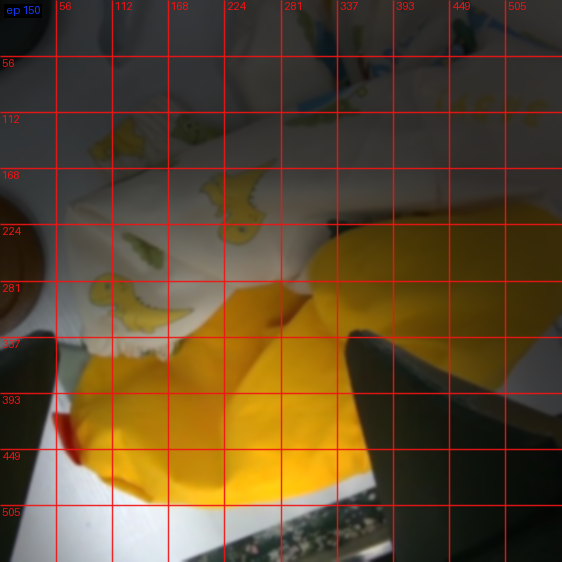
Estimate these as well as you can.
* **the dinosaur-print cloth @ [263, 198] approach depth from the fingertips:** 11 centimeters.
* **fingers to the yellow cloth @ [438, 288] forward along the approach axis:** 6 centimeters.
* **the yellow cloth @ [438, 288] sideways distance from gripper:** Right: 11 centimeters.
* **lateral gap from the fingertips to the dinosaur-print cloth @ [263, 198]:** Right: 3 centimeters.
